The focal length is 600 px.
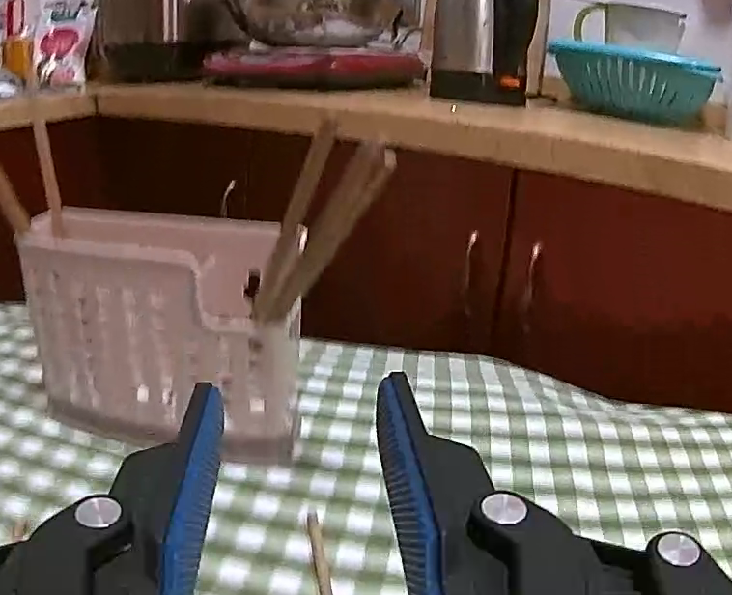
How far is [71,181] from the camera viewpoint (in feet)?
3.018

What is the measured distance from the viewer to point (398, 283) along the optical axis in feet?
2.378

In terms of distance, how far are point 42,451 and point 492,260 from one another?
0.492 m

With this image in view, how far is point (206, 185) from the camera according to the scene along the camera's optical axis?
0.840 metres

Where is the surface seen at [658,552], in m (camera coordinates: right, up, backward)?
(0.043, -0.037, -0.072)

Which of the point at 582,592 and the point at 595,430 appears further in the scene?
the point at 595,430

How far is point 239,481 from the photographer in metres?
0.362

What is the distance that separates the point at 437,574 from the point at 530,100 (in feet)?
3.201

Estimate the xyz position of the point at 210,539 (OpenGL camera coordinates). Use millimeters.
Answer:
(-86, -140, -312)

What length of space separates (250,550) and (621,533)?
226 mm

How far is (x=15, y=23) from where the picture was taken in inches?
41.21

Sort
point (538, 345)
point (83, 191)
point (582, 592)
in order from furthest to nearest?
point (83, 191) → point (538, 345) → point (582, 592)

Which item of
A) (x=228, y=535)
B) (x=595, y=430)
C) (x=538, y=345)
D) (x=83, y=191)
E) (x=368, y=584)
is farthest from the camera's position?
(x=83, y=191)

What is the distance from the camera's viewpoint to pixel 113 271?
1.067 feet

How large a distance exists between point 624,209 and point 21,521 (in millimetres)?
580

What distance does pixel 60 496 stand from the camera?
0.321 m

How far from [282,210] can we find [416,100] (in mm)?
239

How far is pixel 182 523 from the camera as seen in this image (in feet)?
0.270

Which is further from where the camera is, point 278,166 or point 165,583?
point 278,166

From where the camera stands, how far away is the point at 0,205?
0.320 meters

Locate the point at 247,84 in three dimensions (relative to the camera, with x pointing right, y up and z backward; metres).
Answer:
(-0.183, 0.336, -0.882)

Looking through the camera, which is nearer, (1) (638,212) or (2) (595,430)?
(2) (595,430)

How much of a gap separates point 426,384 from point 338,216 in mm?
249
